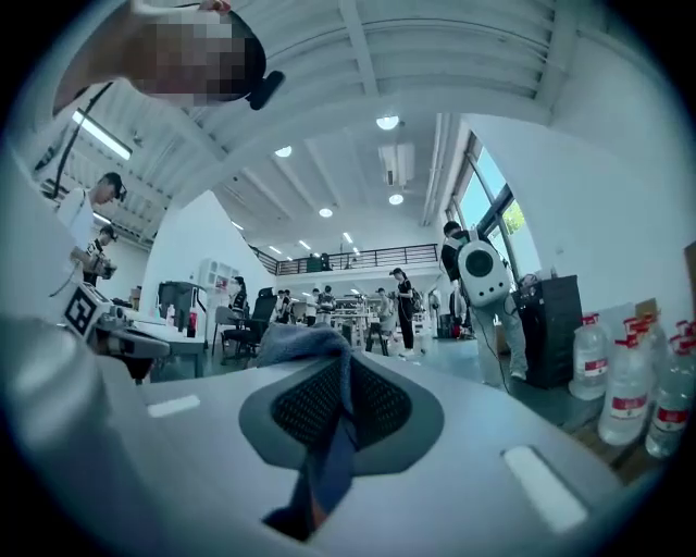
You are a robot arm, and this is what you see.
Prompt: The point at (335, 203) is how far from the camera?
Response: about 7373 millimeters

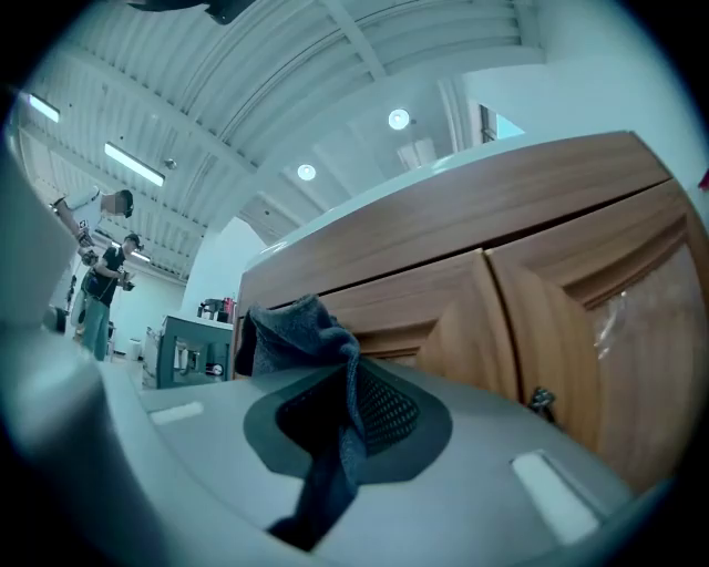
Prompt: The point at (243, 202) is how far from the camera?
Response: about 2148 millimeters

